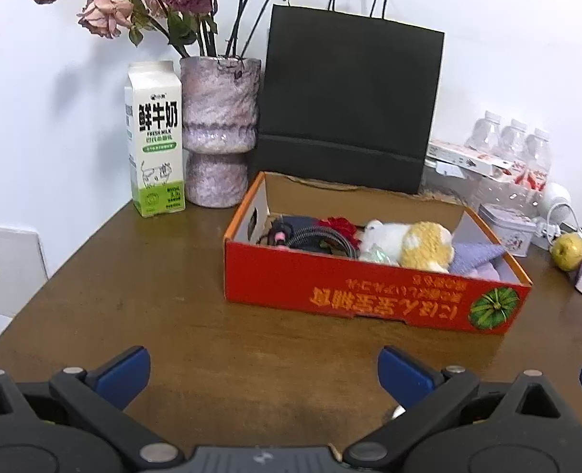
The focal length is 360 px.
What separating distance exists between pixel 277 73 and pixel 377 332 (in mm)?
364

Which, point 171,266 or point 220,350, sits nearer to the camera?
point 220,350

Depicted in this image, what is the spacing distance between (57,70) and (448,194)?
0.778 metres

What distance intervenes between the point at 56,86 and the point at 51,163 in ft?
0.572

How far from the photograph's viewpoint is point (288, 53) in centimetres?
45.7

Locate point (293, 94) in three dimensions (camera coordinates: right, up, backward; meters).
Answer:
(0.006, 0.202, -0.481)

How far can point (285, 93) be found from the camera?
0.481 m

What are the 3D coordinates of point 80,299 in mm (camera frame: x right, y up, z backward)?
(-220, -64, -324)

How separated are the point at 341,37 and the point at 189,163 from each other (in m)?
0.305

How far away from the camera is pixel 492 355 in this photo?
31.6 centimetres

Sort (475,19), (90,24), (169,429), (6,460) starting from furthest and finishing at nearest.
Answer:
(475,19)
(90,24)
(169,429)
(6,460)

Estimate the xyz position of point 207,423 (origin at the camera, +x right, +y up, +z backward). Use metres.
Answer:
(-0.059, -0.133, -0.225)

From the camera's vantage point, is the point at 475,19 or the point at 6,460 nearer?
the point at 6,460

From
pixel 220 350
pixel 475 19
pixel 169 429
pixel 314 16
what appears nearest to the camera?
pixel 169 429

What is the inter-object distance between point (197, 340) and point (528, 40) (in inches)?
29.07

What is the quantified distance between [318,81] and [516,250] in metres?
0.434

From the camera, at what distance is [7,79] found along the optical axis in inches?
21.80

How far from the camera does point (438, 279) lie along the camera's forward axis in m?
0.317

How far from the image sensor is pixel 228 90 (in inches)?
18.49

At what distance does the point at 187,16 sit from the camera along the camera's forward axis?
402mm

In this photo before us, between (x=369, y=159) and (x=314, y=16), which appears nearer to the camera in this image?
(x=314, y=16)

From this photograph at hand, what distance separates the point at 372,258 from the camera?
1.150 ft

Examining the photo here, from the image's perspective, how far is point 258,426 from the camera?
0.228m
